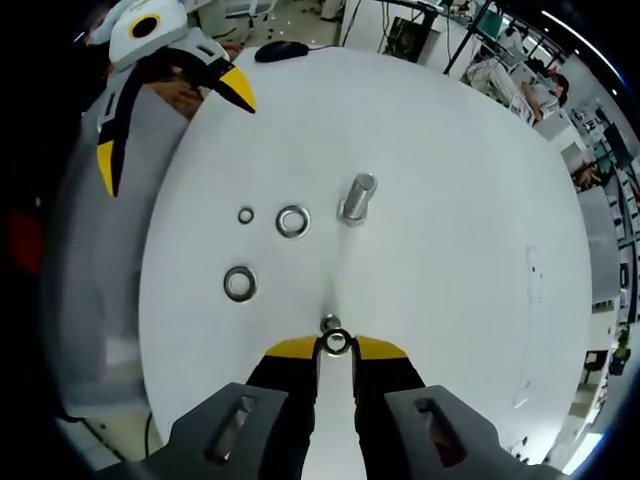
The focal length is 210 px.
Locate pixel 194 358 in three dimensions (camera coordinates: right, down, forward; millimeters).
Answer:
(-143, 122, 171)

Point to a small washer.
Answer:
[337, 343]

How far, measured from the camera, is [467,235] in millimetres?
230

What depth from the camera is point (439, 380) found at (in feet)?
0.606

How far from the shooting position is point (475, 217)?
0.238 meters

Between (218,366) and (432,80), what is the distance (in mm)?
614

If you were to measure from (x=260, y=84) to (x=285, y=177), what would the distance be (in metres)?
0.208

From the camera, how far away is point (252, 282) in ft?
0.641

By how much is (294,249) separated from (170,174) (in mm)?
205

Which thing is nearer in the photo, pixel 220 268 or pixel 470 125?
pixel 220 268

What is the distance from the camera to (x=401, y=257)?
215 millimetres

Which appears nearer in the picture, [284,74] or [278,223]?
[278,223]

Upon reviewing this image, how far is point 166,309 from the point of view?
7.06 inches

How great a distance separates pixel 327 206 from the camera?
0.221 meters

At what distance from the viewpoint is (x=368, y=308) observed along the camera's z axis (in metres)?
0.200

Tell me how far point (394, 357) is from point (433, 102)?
413 mm

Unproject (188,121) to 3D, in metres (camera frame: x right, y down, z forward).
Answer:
(-0.221, -0.196, 0.241)

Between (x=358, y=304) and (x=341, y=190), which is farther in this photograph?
(x=341, y=190)
